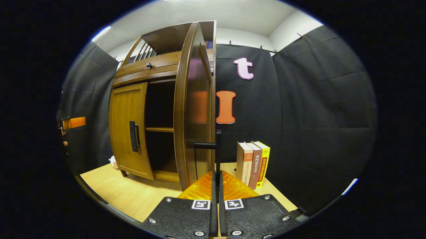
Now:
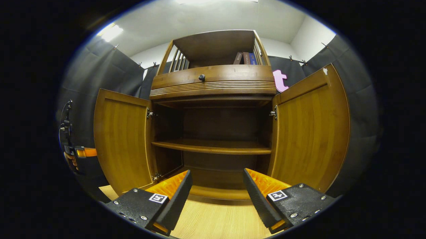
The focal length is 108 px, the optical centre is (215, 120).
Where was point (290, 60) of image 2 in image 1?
[260, 50]
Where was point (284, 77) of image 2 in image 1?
[250, 64]
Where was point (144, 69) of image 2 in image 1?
[119, 62]
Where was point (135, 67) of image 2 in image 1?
[110, 61]
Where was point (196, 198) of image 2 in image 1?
[155, 181]
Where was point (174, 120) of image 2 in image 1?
hidden
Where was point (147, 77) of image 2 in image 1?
[120, 69]
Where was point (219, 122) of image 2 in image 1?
hidden
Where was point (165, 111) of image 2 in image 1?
hidden
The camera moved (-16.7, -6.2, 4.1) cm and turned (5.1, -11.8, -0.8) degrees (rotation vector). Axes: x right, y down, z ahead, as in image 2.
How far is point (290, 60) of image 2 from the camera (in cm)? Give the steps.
Same point in image 1: (260, 50)
Lens distortion: too large to triangulate
Estimated depth ≈ 93.5 cm
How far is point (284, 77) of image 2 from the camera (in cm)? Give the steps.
Same point in image 1: (250, 64)
Lens distortion: too large to triangulate
Estimated depth ≈ 92.3 cm
